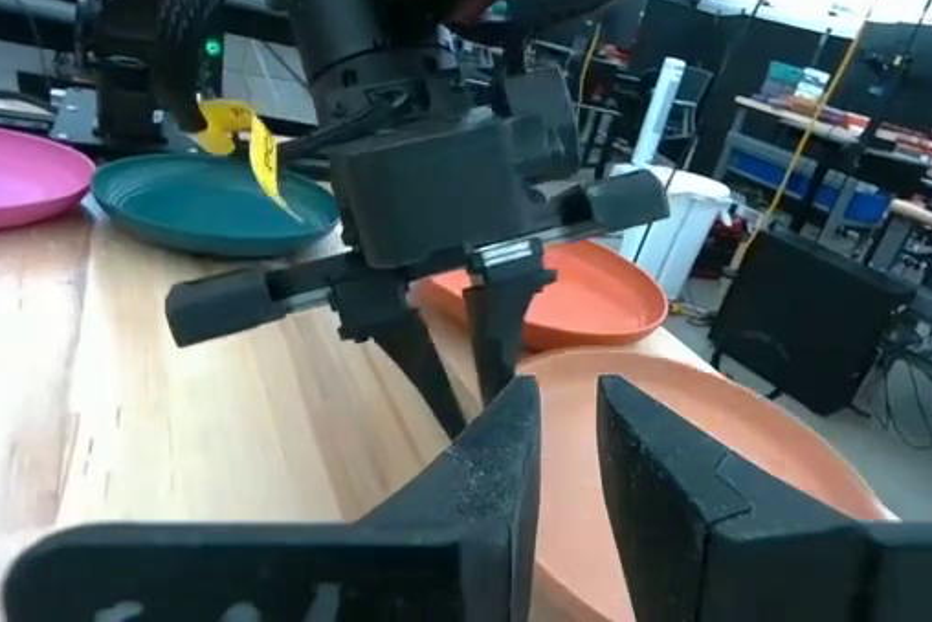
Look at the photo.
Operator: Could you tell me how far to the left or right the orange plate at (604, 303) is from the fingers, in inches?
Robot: Probably 2.3 inches right.
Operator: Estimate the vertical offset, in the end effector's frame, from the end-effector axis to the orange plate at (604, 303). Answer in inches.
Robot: Shift 4.5 inches down.
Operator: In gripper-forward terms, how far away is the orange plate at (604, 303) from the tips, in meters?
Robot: That'd be 0.337 meters.
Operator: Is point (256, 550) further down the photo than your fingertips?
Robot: Yes.
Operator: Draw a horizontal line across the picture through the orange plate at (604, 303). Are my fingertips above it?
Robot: No.
